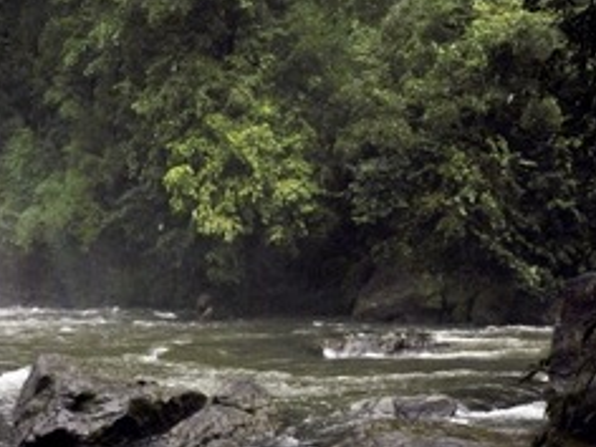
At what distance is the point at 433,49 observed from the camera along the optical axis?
80.7 ft

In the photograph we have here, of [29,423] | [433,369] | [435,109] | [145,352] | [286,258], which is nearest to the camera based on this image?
[29,423]

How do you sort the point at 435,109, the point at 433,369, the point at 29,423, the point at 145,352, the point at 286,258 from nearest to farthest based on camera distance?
1. the point at 29,423
2. the point at 433,369
3. the point at 145,352
4. the point at 435,109
5. the point at 286,258

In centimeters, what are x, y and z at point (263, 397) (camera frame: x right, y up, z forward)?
(-32, -164, 1241)

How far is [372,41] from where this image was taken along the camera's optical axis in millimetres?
26233

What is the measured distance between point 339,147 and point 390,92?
5.22ft

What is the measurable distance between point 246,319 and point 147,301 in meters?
4.57

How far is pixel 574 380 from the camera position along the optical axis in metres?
10.6

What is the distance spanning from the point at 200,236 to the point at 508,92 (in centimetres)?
764

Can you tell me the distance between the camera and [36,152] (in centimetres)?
3038

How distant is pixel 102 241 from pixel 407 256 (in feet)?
26.8

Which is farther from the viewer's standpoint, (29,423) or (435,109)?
(435,109)

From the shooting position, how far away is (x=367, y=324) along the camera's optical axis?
81.4ft

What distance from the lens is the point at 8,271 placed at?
31159 mm

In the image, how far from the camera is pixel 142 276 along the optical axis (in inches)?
1166

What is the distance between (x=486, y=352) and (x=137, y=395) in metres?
8.37

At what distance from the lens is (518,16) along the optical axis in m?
22.1

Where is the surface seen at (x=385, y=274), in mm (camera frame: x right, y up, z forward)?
(1690, -992, 26180)

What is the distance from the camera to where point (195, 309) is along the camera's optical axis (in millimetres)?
27543

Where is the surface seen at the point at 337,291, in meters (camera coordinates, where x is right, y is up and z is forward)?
(0.79, -1.41, 27.43)

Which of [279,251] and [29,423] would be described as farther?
[279,251]

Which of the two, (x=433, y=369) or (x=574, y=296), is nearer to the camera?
(x=574, y=296)

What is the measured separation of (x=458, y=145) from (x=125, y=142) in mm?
7687
